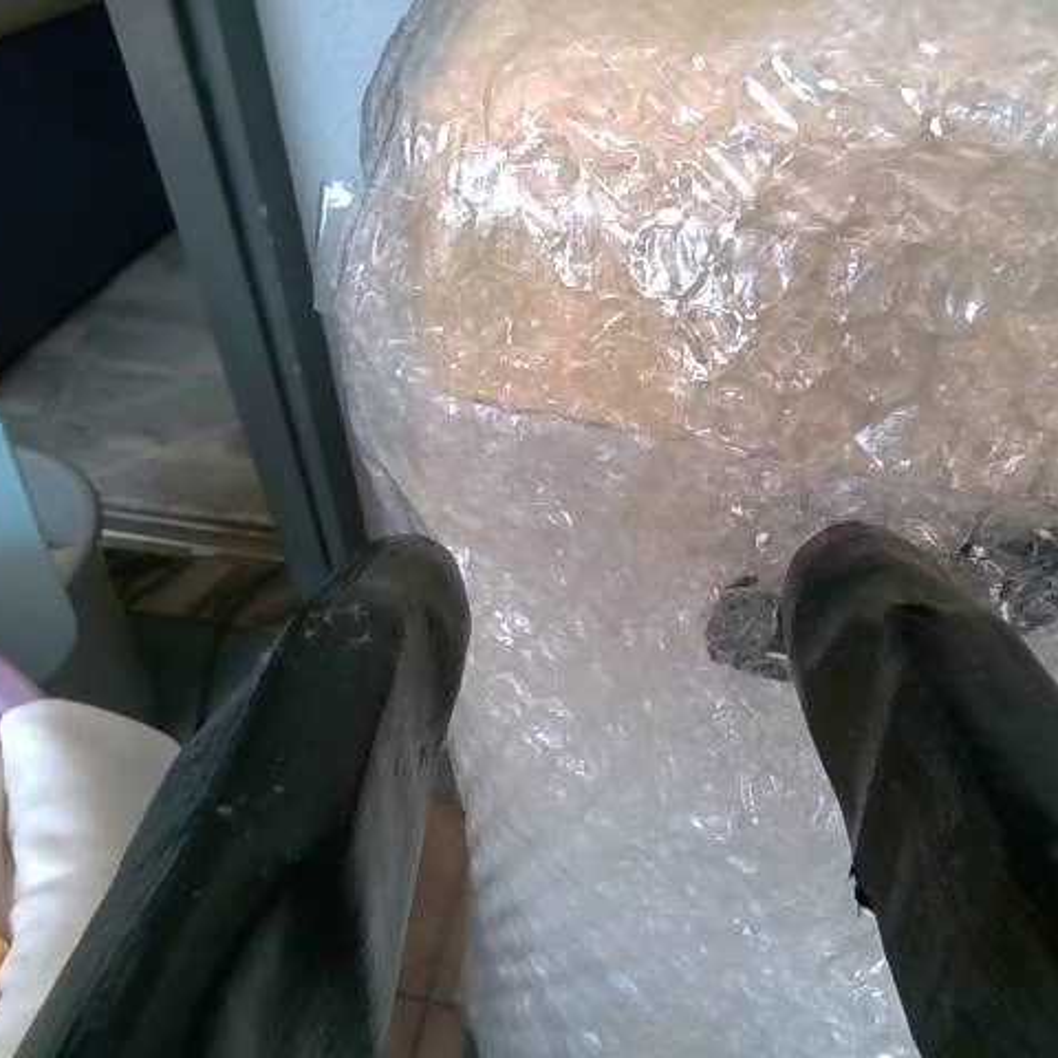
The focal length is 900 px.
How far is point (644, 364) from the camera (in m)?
0.11
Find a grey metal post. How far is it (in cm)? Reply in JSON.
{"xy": [245, 285], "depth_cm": 73.4}
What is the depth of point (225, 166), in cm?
67.0
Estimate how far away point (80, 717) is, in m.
0.31
